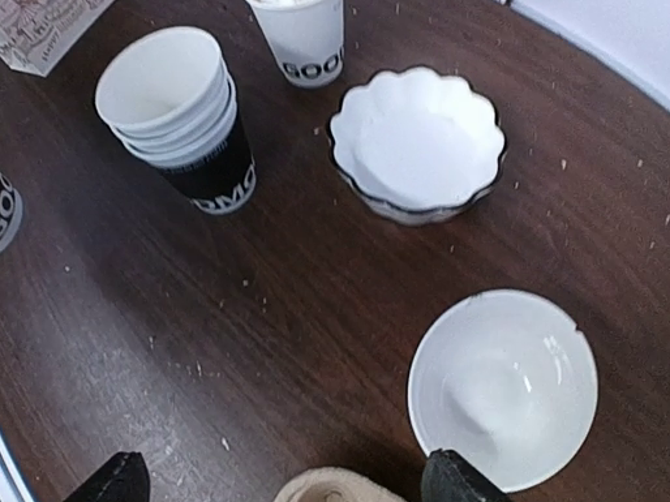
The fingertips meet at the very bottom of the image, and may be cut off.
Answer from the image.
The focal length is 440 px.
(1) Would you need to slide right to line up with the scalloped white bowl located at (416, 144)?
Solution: Yep.
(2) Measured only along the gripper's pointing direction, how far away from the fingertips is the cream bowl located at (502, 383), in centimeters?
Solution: 14.1 centimeters ahead.
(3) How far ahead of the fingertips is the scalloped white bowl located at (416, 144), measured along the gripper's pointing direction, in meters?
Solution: 0.295 meters more.
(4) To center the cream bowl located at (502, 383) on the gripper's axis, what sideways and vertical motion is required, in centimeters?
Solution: You'd move 15.0 centimeters right and 10.5 centimeters down.
